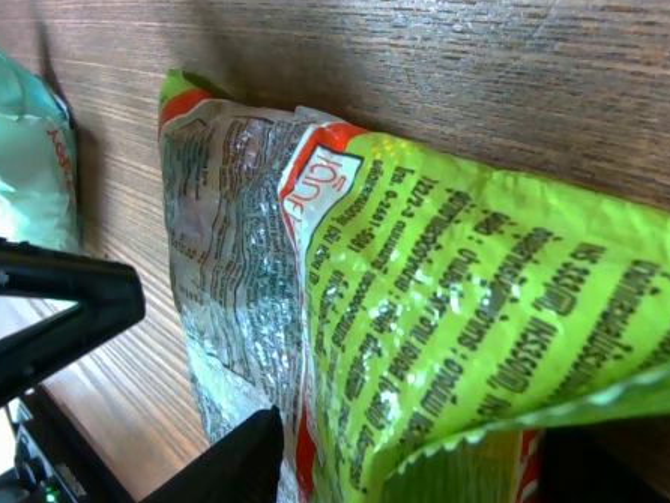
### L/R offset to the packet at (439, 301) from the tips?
Right: 0.2 inches

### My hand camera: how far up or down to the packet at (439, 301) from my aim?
Up: 1.4 inches

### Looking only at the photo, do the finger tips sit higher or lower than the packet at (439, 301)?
Lower

